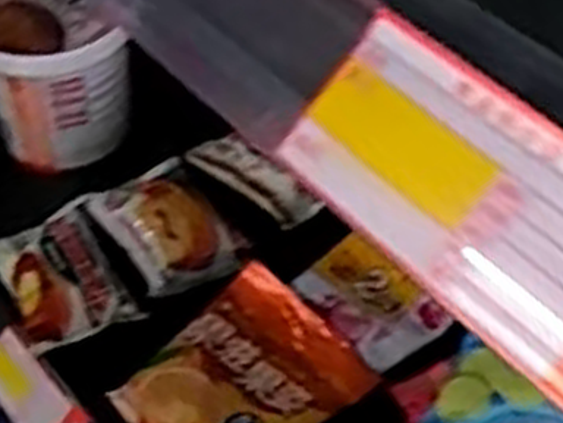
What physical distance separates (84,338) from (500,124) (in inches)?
18.39

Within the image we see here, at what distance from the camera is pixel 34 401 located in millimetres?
672

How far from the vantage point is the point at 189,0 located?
286mm

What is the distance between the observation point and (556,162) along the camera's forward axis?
0.22 metres

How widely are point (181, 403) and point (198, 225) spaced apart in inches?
4.82

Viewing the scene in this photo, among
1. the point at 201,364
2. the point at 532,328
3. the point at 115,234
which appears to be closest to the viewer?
the point at 532,328

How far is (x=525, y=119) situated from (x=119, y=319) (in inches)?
18.53

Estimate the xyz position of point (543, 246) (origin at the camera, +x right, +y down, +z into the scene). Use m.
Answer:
(0.048, 0.006, 0.219)

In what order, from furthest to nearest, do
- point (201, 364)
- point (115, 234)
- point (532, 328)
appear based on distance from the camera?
point (115, 234) → point (201, 364) → point (532, 328)

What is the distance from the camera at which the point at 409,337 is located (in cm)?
65.1

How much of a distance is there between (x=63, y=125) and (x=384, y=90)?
0.51 m

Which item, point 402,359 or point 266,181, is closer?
point 402,359

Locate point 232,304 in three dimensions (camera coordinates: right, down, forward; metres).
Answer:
(-0.028, 0.054, 0.661)

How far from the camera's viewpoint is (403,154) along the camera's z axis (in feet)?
0.78

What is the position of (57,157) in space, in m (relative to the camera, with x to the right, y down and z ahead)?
(-0.149, -0.036, 0.760)

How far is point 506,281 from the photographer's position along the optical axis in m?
0.22

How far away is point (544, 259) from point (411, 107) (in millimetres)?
43

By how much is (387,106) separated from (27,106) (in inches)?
20.32

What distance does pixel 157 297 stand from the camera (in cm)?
67.5

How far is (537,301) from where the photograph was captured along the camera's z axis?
217 mm

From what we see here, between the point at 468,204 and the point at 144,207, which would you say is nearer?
the point at 468,204

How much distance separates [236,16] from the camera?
0.28 m
